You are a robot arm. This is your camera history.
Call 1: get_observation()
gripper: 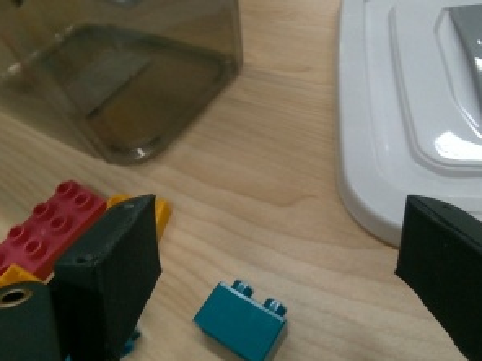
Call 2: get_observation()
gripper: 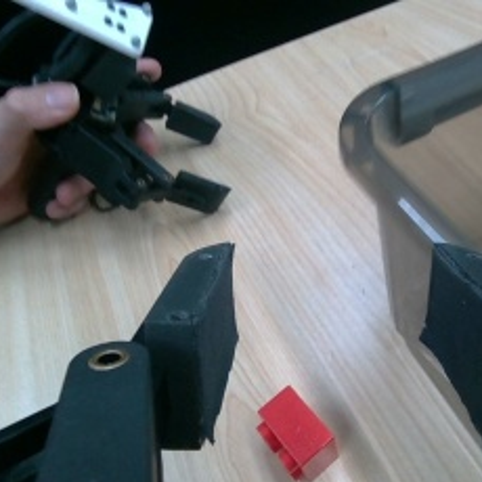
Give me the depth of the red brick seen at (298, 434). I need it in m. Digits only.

0.194

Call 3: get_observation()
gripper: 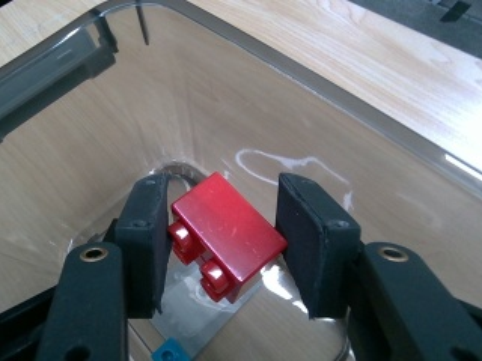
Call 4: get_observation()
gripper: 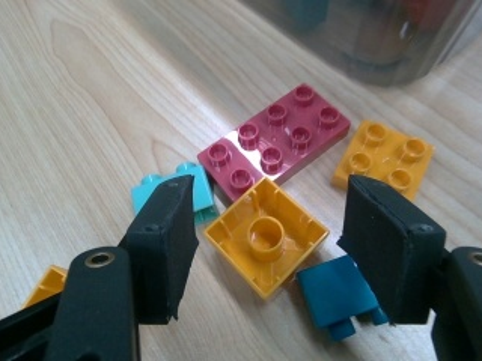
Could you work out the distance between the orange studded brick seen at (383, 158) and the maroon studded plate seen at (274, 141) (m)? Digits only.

0.046

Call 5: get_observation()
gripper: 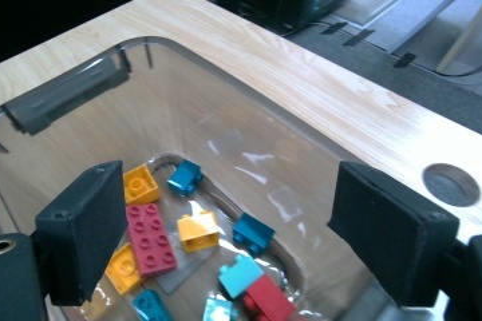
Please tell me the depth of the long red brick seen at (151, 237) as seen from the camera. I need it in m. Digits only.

0.246

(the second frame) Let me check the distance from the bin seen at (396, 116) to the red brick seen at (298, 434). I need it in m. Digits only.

0.139

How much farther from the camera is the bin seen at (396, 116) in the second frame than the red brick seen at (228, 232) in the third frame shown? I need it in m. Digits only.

0.088

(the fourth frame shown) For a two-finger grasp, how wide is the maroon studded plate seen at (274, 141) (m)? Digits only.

0.032

